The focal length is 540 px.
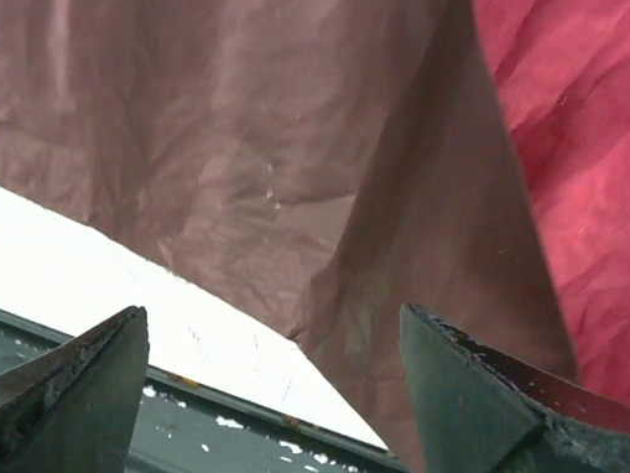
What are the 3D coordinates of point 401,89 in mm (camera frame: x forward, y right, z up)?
(232, 36, 62)

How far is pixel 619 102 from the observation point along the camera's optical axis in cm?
21.8

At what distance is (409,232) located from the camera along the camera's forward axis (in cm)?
24.1

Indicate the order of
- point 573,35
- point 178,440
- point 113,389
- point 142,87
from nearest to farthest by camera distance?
point 113,389, point 573,35, point 142,87, point 178,440

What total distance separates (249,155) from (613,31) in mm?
155

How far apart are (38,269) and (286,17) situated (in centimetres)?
19.0

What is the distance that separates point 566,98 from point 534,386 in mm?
167

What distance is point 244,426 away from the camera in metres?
0.28

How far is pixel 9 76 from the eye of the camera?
0.27m

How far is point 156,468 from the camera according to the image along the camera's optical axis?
29.4cm

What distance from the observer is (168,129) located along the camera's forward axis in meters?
0.26

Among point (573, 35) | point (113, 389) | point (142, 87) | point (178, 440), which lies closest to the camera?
point (113, 389)

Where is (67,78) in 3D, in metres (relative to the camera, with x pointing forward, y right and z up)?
(0.261, -0.124, 0.079)

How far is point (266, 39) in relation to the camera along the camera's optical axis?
0.778ft

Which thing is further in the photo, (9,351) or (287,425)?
(9,351)

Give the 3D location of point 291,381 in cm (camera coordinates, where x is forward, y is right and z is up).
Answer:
(26.9, -1.2, -7.4)

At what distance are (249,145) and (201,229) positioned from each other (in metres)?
0.05

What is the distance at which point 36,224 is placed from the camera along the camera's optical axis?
11.16 inches

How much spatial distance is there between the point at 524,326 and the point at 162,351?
0.587ft

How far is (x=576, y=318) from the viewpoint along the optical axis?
9.27 inches

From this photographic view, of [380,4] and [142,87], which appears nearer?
[380,4]

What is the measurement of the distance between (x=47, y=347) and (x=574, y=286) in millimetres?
275

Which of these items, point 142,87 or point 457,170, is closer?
point 457,170
